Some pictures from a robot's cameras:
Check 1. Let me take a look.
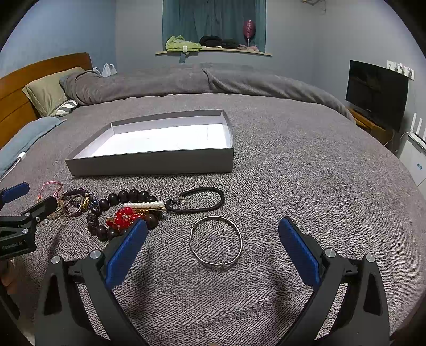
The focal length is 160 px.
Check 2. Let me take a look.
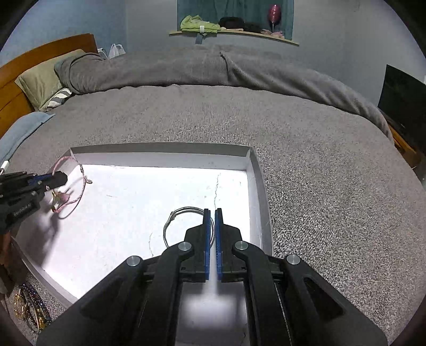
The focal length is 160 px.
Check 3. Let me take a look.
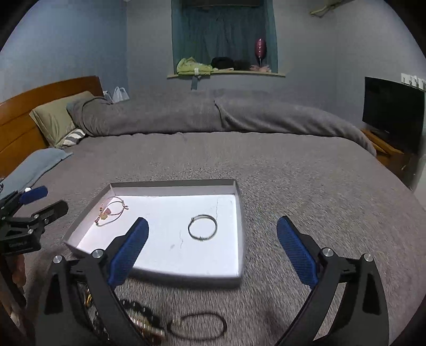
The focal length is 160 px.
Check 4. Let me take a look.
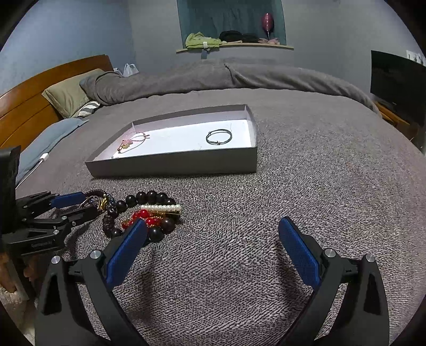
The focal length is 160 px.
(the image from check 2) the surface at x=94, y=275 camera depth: 101 mm
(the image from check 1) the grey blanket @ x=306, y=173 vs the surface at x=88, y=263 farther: the grey blanket @ x=306, y=173
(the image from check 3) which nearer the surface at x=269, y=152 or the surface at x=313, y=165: the surface at x=313, y=165
